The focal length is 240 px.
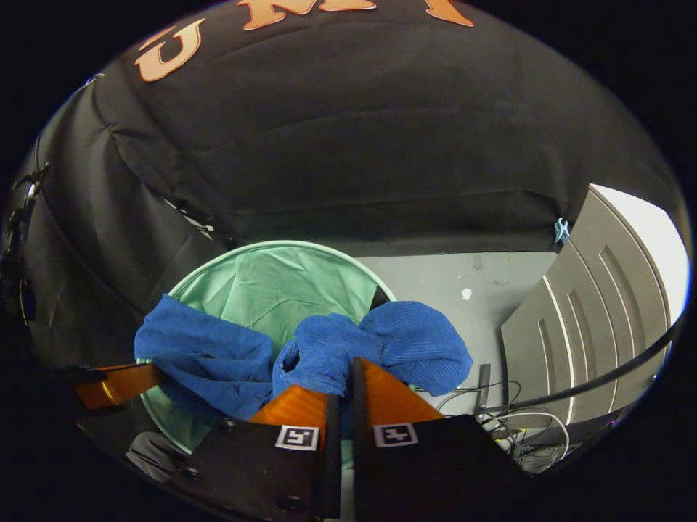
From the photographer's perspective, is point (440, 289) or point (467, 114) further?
point (440, 289)

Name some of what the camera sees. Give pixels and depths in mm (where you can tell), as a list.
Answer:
- garment (338, 348)
- grey floor (476, 283): 957 mm

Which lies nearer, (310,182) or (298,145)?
(298,145)

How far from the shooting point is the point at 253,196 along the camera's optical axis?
2.633 feet

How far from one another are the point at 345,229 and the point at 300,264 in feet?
1.819

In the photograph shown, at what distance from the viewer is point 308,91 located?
48.3cm

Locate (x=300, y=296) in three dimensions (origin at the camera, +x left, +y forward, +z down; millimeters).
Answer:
(104, 496, 89)

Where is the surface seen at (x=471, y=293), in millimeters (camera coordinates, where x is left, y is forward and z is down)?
(-552, 930, 160)

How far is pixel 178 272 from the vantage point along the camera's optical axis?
0.865m

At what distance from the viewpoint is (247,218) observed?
905 millimetres

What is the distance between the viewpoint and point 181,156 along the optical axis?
0.608 metres

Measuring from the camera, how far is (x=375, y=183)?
0.764 metres

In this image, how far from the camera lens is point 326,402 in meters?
0.094

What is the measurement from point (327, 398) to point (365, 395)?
1.9cm

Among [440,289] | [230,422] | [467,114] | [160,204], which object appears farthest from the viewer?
[440,289]

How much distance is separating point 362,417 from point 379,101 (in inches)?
29.25

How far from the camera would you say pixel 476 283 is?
957 mm

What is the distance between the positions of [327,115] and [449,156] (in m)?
0.420
